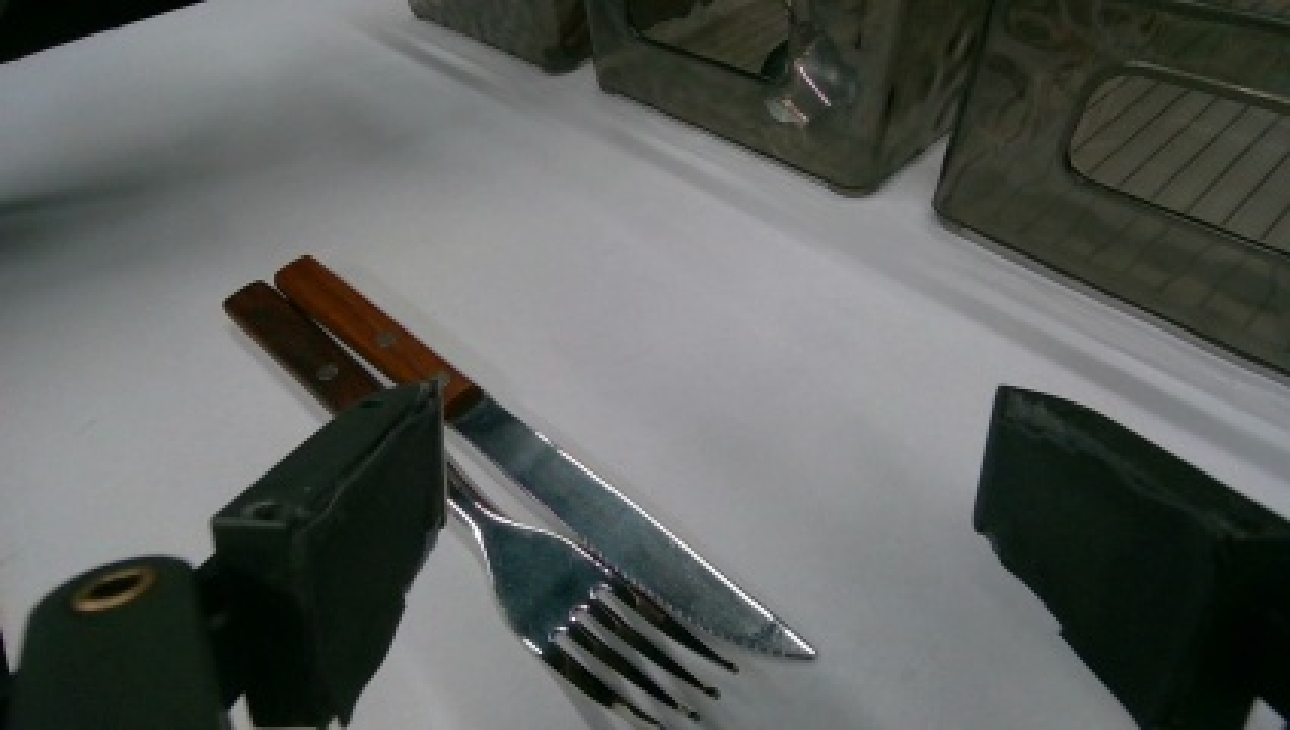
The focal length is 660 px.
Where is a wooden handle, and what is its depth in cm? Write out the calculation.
Location: (272, 320)
Opposite edges: (285, 366), (317, 330)
Size in the image = √((317 − 285)² + (366 − 330)²) = 48 px
Real size ≈ 1.4 cm
Depth = focal length × real size / size in the image = 660 × 1.4 / 48 = 19.2 cm
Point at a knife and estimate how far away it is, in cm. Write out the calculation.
Location: (619, 533)
Opposite edges: (524, 490), (559, 447)
Size in the image = √((559 − 524)² + (490 − 447)²) = 55 px
Real size ≈ 1.4 cm
Depth = focal length × real size / size in the image = 660 × 1.4 / 55 = 16.8 cm
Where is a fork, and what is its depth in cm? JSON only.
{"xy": [558, 591], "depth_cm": 14.8}
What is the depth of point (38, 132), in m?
0.350
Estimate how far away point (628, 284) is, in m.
0.216
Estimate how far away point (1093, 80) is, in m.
0.160
